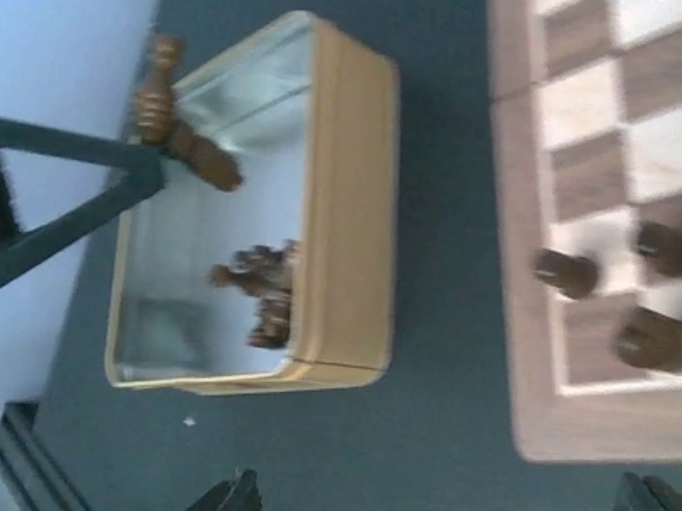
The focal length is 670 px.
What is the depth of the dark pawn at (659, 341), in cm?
18.6
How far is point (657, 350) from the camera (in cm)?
18.4
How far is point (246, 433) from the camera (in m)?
0.390
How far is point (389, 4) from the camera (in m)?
0.374
